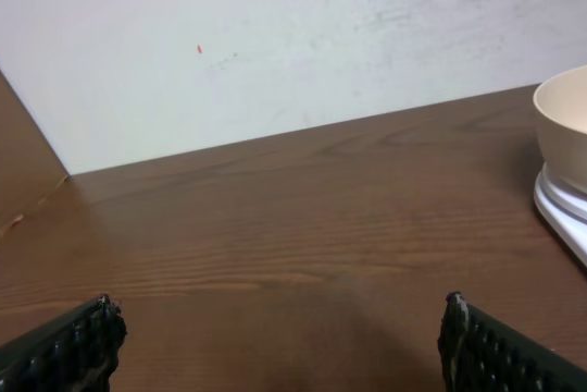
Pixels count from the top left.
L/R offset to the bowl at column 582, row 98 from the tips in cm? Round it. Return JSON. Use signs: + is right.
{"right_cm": 27}
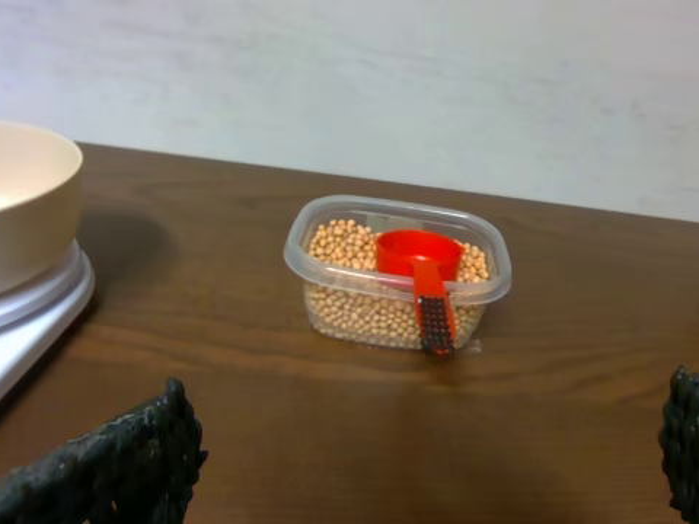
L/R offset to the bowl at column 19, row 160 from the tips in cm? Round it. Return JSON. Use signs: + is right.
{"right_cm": -29}
